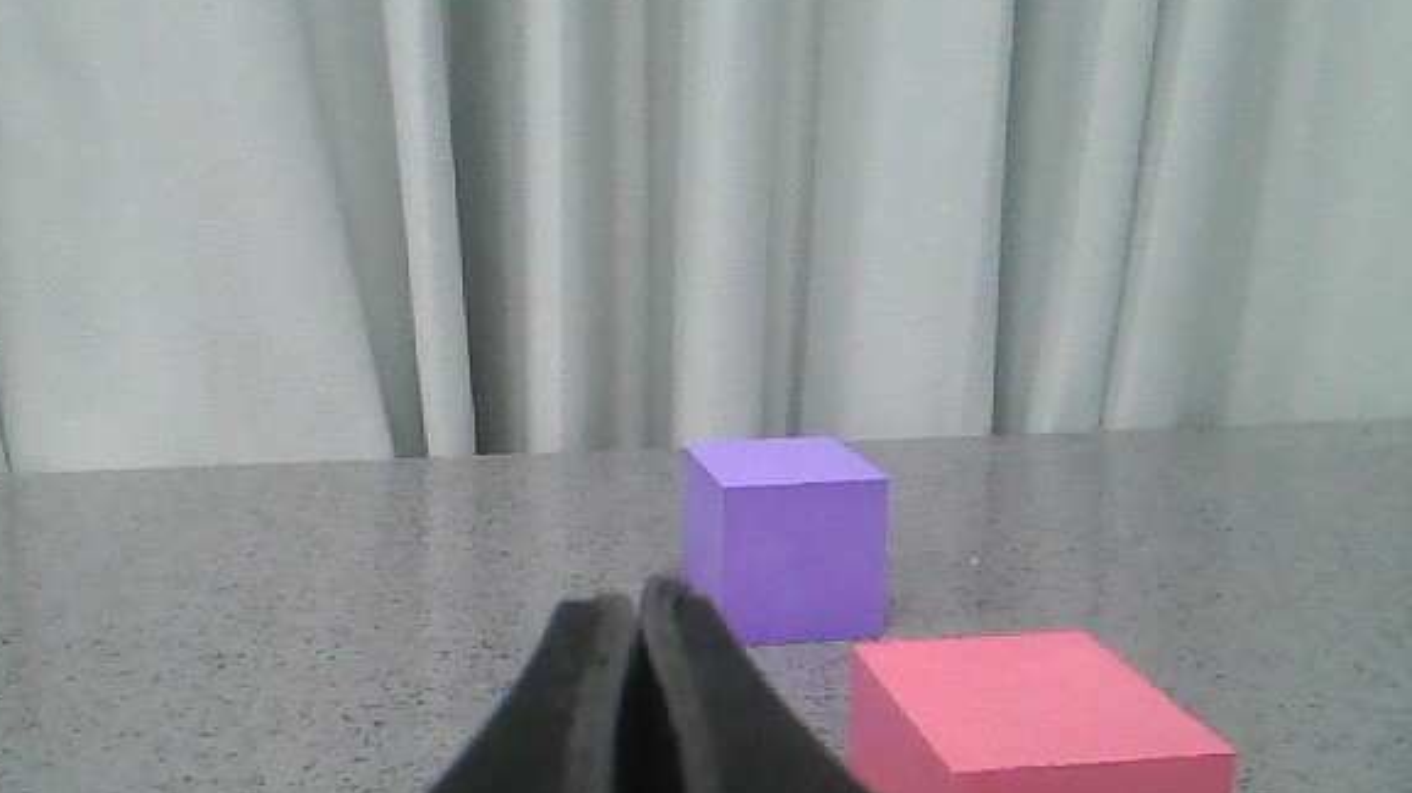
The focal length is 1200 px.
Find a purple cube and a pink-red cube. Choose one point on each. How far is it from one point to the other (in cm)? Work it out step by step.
Purple cube: pixel (789, 512), depth ≈ 41.6 cm
Pink-red cube: pixel (1029, 752), depth ≈ 24.0 cm
Gap across the image ≈ 3.9 cm
Depth gap = 41.6 - 24.0 = 17.6 cm
Total distance = √(gap across the image² + depth gap²) = √(3.9² + 17.6²) = 18.0 cm
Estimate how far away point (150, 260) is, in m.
0.631
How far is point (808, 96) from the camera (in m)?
0.692
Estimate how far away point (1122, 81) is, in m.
0.683
